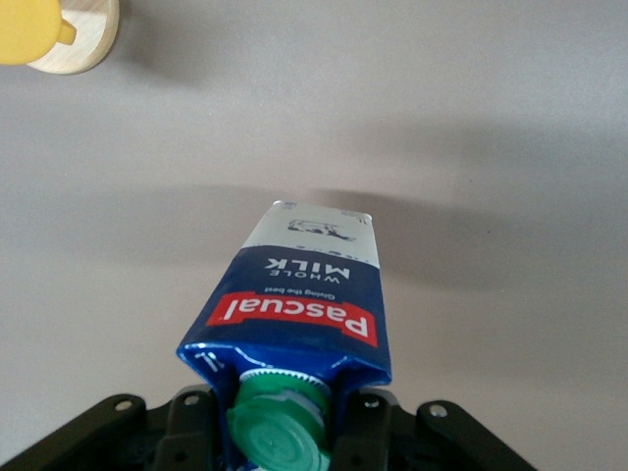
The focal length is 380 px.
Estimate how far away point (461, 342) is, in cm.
43.6
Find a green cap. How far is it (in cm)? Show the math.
Pixel: (278, 416)
Endpoints: (228, 422), (324, 422)
Span in pixels = 324 - 228 = 96 px
Real span ~ 2.8 cm
Depth = focal length * real span / span in pixels = 380 * 2.8 / 96 = 11.1 cm
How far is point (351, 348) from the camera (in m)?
0.11
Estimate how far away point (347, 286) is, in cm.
13.9
